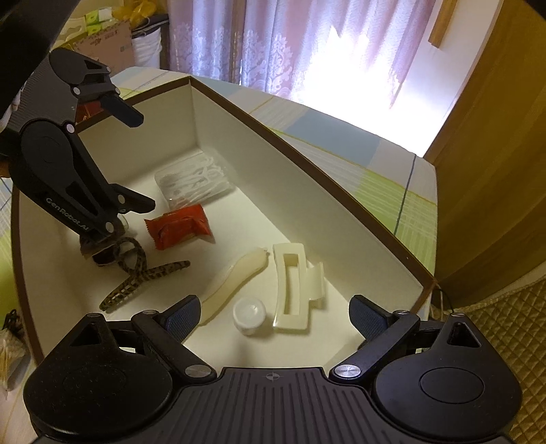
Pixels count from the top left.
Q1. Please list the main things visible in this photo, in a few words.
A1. Bin, assorted small plastic items, black gripper, curtain

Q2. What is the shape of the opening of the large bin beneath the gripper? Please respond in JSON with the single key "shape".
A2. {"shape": "rectangular"}

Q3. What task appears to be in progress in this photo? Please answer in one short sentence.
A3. The gripper appears to be picking items from, or placing them into, a bin.

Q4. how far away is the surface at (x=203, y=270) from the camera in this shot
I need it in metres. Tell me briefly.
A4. Approximately 0.260 metres.

